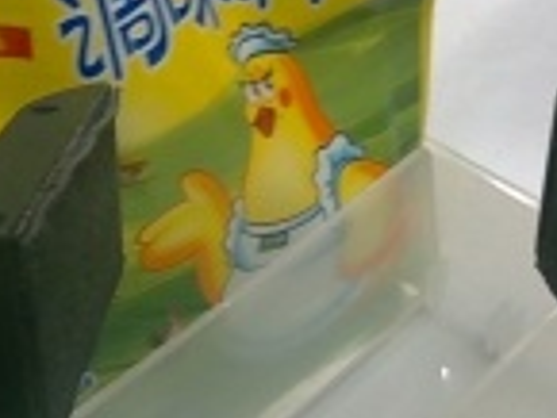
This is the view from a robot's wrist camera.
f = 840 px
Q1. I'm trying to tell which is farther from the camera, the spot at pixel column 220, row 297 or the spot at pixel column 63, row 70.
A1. The spot at pixel column 220, row 297

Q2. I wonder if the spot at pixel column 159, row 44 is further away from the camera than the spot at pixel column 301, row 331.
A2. No

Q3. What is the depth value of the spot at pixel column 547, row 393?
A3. 21.5 cm

